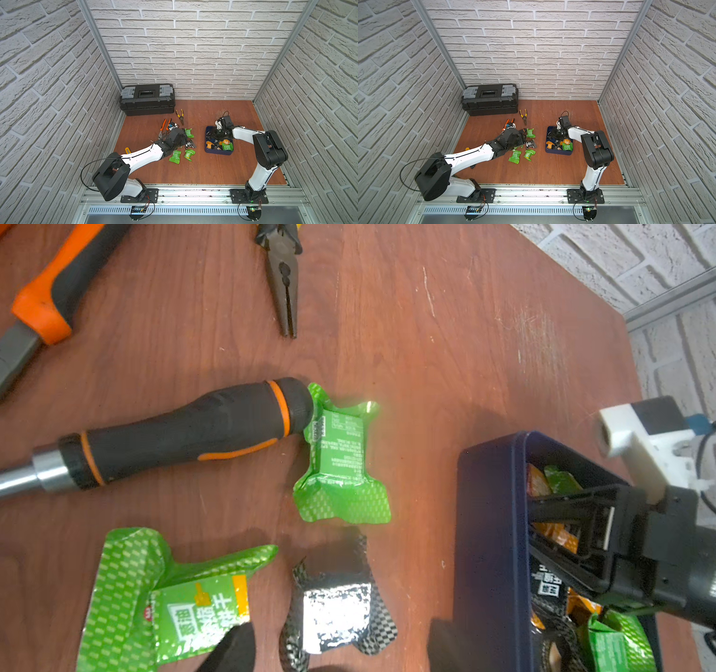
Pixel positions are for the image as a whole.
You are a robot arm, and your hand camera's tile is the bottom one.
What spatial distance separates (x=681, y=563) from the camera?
199mm

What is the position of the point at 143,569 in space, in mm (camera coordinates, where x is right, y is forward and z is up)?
(-101, 143, -53)

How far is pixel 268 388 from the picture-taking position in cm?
17.3

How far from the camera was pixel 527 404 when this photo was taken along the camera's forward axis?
14.76 inches

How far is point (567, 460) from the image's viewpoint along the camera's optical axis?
0.31 meters

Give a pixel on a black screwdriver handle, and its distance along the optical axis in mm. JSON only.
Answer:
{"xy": [192, 436], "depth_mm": 151}

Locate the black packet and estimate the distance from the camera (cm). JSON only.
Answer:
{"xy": [340, 614], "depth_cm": 17.6}

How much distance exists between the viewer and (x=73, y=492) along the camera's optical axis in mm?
144

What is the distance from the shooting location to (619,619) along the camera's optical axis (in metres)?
0.29

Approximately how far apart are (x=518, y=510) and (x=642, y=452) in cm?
10.6

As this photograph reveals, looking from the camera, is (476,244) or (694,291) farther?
(694,291)

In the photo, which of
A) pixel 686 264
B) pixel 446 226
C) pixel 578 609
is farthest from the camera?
pixel 686 264

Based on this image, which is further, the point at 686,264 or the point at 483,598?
the point at 686,264

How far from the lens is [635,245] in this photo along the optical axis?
1.741 ft

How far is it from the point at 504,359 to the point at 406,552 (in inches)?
10.01

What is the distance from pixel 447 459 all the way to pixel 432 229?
0.25m

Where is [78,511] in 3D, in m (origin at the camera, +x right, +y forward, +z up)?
(-0.133, 0.144, -0.028)

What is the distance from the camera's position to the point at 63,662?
5.09 inches

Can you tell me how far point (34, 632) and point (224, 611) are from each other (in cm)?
7.7
